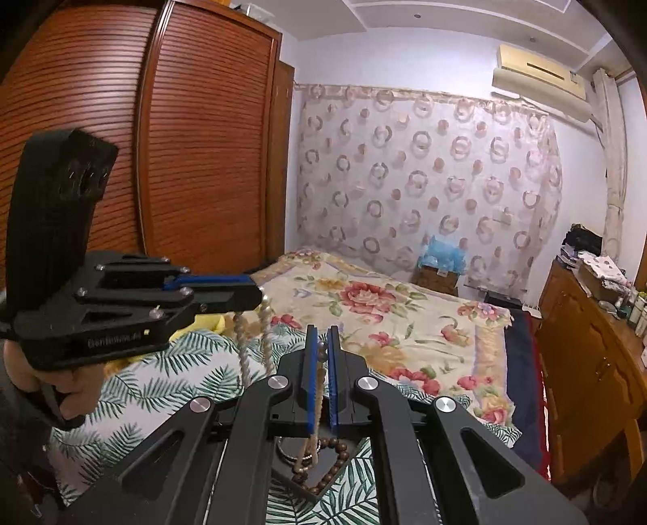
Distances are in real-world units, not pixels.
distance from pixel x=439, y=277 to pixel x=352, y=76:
1.86 m
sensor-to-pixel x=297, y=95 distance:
1.93 m
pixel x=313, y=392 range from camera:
0.08 m
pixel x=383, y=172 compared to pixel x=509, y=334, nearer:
Pixel x=509, y=334
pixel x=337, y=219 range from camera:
2.22 m
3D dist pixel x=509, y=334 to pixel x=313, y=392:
1.27 m
